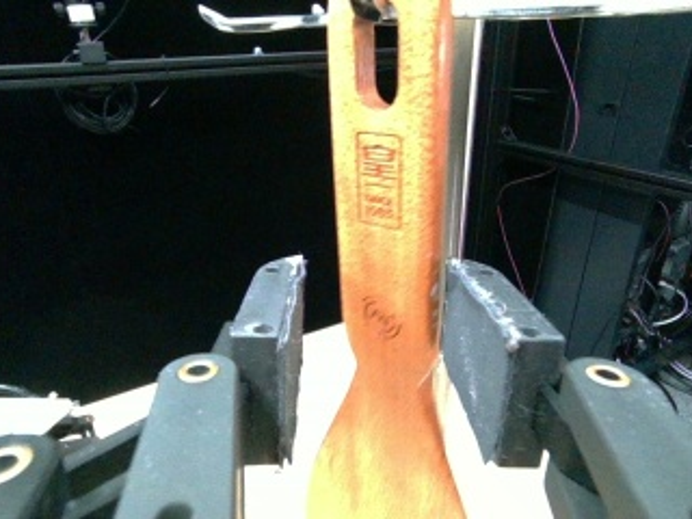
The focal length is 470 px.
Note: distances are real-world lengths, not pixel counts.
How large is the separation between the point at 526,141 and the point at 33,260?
1252 mm

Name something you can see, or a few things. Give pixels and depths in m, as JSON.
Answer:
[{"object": "spatula", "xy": [390, 217], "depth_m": 0.096}]

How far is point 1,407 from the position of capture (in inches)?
12.94

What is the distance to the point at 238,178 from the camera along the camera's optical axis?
3.590 ft

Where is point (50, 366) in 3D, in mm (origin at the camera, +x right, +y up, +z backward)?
(-666, -241, -1029)

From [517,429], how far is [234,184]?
1.077m

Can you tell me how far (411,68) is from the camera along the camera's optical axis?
0.088 metres

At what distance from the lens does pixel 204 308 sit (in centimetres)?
117.0

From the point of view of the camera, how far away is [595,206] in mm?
1248

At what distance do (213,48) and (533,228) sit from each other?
99.9cm

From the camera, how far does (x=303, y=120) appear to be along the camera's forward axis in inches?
44.28

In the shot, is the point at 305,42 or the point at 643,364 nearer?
the point at 305,42

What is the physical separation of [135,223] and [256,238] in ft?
0.947

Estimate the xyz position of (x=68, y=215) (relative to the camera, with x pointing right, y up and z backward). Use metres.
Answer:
(-0.568, 0.091, -0.936)

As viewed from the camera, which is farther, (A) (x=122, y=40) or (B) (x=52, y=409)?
(A) (x=122, y=40)

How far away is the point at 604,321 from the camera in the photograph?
130.6cm

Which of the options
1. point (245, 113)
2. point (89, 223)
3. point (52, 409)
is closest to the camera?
point (52, 409)

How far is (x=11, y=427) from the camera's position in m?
0.339
